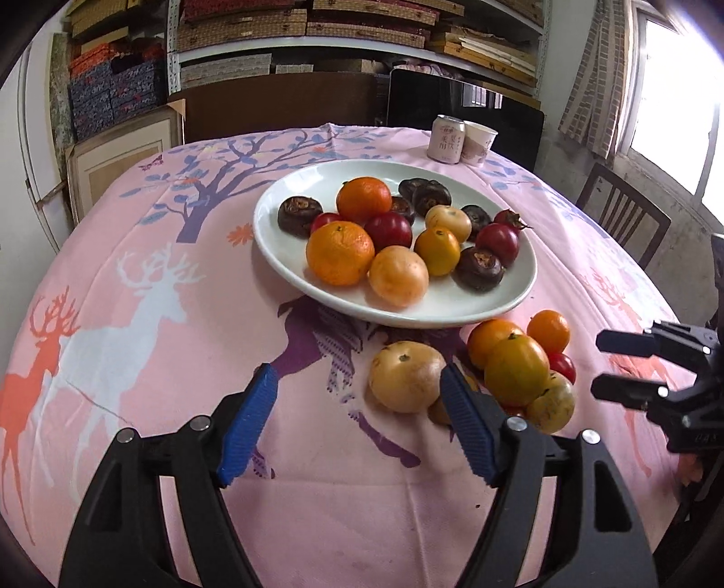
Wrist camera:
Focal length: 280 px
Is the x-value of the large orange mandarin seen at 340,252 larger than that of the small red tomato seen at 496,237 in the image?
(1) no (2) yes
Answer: 1
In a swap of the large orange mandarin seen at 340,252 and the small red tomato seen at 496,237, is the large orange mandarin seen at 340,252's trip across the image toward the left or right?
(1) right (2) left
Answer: 1
